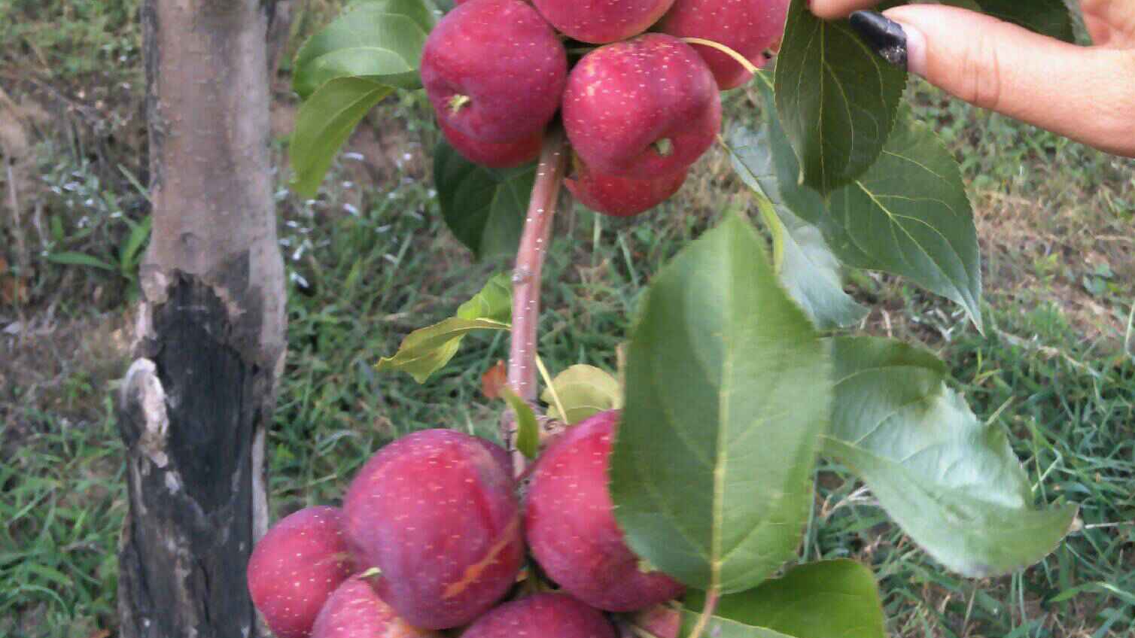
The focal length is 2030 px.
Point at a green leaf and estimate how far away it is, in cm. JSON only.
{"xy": [719, 417], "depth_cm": 40.1}
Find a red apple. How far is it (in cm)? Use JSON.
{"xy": [586, 524], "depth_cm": 43.1}
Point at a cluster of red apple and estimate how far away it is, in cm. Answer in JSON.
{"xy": [490, 625], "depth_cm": 44.2}
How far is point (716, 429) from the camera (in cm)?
40.1
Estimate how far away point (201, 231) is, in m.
1.02
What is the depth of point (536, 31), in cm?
51.1
